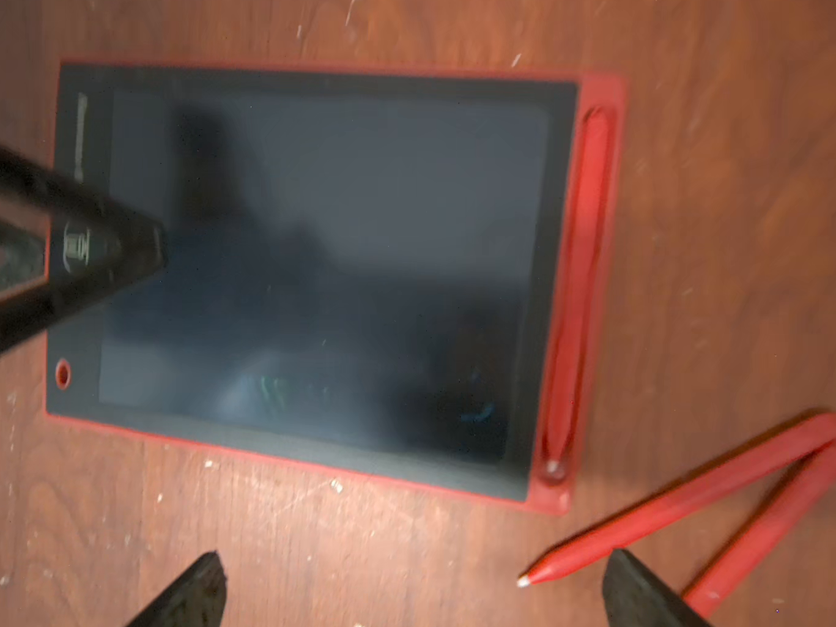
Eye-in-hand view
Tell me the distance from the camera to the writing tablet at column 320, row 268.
The photo places the writing tablet at column 320, row 268 at a depth of 15.5 cm.
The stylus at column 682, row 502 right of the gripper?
yes
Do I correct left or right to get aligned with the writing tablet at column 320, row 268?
Relative to the end effector, the writing tablet at column 320, row 268 falls on the left.
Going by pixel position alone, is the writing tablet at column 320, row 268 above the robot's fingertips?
Yes.
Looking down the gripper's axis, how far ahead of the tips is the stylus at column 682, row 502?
The forward distance from the fingertips along the tool axis to the stylus at column 682, row 502 is 4.2 cm.
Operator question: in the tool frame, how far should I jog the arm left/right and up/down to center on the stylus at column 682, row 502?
The in-plane displacement from the gripper axis to the stylus at column 682, row 502 amounts to 8.9 cm to the right and 2.0 cm down.
